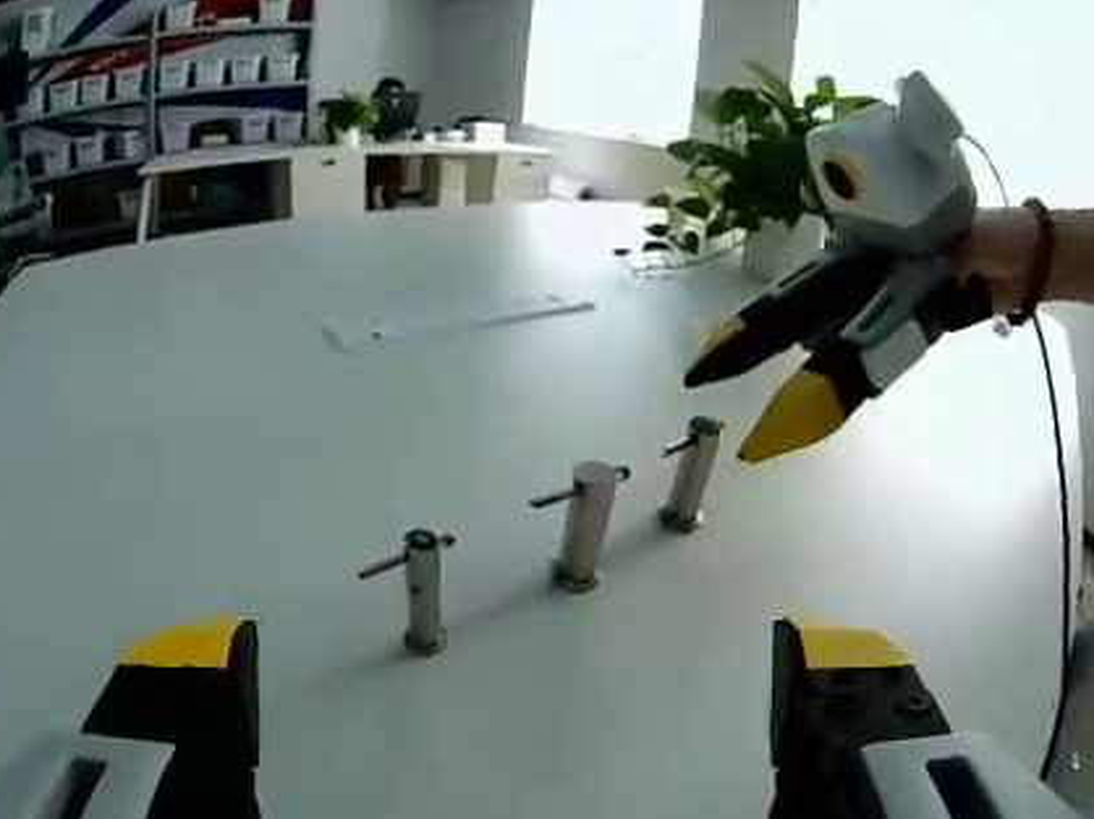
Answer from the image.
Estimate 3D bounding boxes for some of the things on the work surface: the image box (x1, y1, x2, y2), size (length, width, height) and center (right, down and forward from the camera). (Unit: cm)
1. metal cylinder with handle: [359, 529, 455, 657], [3.3, 0.9, 6.4], [-5.4, 7.7, 20.6] cm
2. metal cylinder with handle: [529, 461, 631, 594], [3.8, 1.6, 6.6], [1.2, 5.7, 25.4] cm

